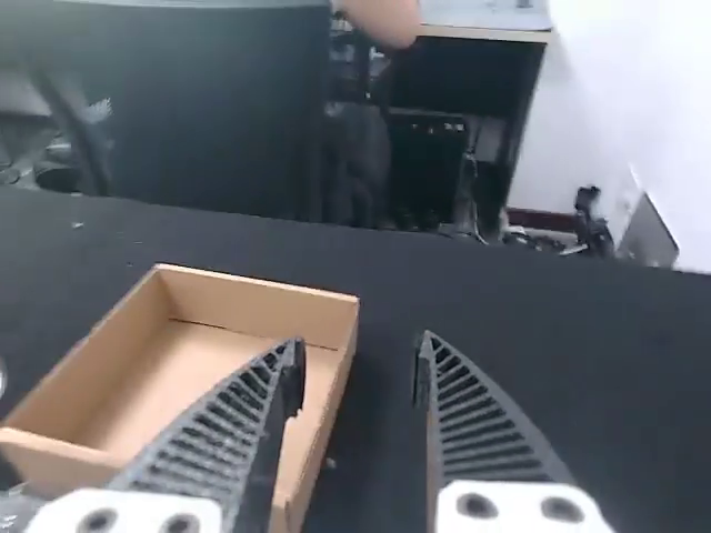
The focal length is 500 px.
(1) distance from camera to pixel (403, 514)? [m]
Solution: Roughly 0.266 m from the viewpoint.
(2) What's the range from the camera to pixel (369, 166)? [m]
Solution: 0.852 m.
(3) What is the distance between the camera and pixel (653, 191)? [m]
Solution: Close to 1.094 m.
